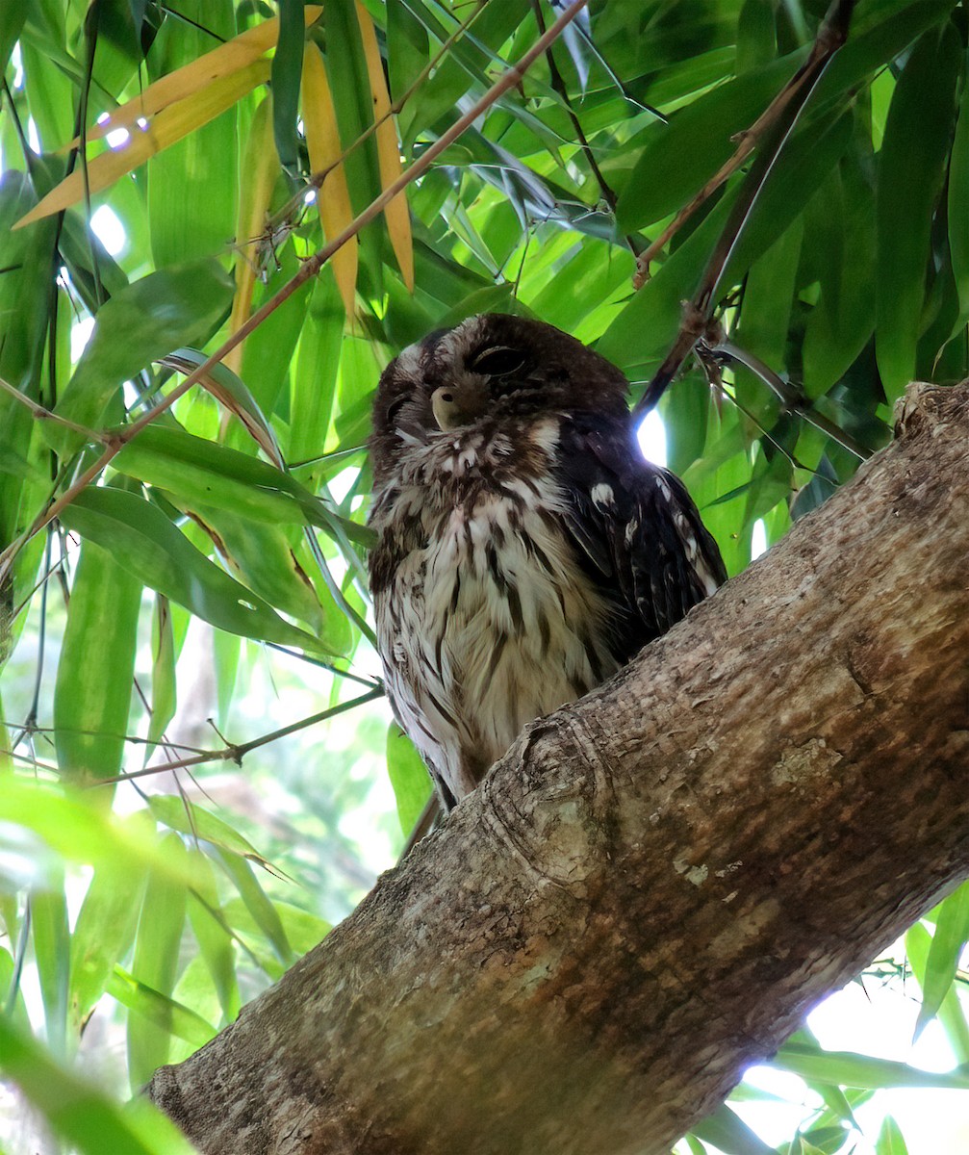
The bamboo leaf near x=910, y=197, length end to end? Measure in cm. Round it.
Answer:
Around 18 centimeters long.
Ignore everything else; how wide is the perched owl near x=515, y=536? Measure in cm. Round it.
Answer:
19 centimeters
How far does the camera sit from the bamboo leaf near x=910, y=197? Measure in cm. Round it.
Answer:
Depth: 93 centimeters.
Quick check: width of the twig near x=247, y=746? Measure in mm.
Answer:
Somewhere near 5 millimeters.
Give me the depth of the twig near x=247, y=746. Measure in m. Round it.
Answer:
1.04 meters or so.
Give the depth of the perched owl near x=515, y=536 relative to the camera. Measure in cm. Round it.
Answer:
Roughly 102 centimeters.
